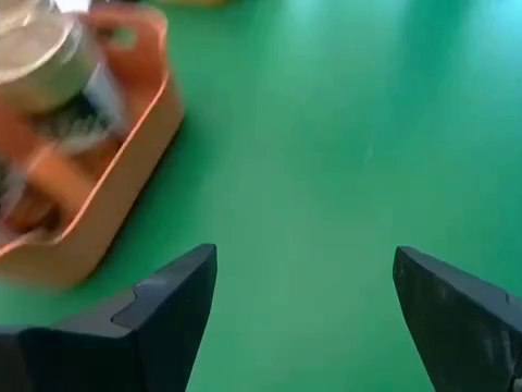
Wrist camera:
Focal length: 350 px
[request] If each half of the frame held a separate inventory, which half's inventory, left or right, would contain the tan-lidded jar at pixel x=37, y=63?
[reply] left
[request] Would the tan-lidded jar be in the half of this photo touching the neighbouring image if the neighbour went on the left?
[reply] yes
